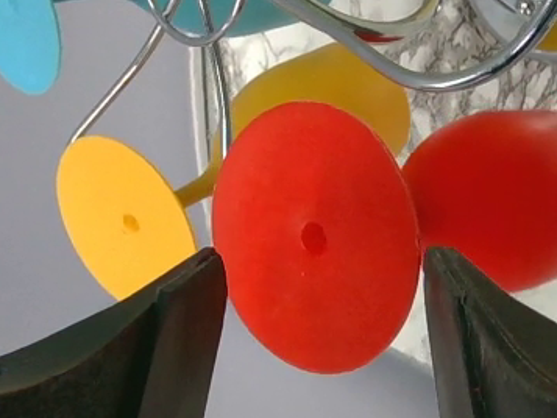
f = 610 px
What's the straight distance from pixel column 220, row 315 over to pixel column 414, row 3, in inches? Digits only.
16.6
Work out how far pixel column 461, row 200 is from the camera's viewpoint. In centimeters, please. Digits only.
19.9
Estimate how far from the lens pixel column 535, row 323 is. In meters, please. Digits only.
0.092
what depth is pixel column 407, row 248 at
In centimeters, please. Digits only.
14.5
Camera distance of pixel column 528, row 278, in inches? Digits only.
8.3
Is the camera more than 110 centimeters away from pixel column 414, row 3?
No.
